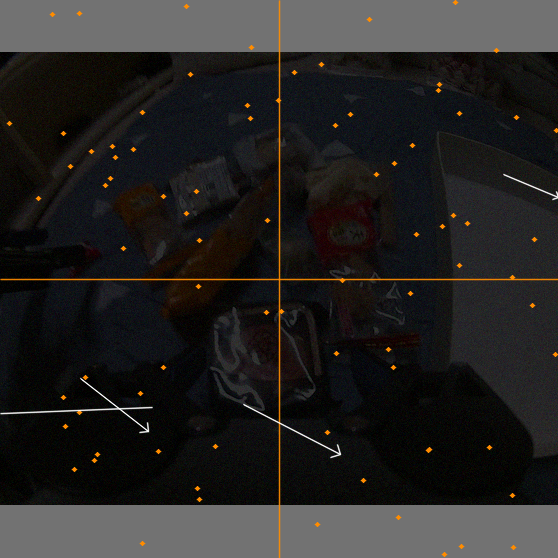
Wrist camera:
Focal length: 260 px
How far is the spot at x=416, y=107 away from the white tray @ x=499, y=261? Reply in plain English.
A straight line from the spot at x=416, y=107 to the white tray @ x=499, y=261 would be 279 millimetres long.

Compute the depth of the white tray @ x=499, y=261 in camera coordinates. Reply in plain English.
The estimated depth of the white tray @ x=499, y=261 from the camera is 172 millimetres.

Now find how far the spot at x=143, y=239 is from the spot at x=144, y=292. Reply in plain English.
In the real scene, the spot at x=144, y=292 and the spot at x=143, y=239 are separated by 49 millimetres, point to point.

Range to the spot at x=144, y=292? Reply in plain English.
The distance from the camera to the spot at x=144, y=292 is 212 millimetres.

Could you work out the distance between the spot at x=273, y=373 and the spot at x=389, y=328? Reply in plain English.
The spot at x=273, y=373 and the spot at x=389, y=328 sit about 79 millimetres from each other.

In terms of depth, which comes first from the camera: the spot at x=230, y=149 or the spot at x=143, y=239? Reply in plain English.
Comparing how far the spot at x=230, y=149 and the spot at x=143, y=239 are from the camera, the nearer is the spot at x=143, y=239.

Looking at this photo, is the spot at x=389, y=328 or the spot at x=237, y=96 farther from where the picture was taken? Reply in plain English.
Between the spot at x=389, y=328 and the spot at x=237, y=96, the one lying at greater depth is the spot at x=237, y=96.

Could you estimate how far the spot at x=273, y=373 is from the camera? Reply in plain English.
The camera is separated from the spot at x=273, y=373 by 146 millimetres.

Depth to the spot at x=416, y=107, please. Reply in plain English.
The spot at x=416, y=107 has a depth from the camera of 284 millimetres.

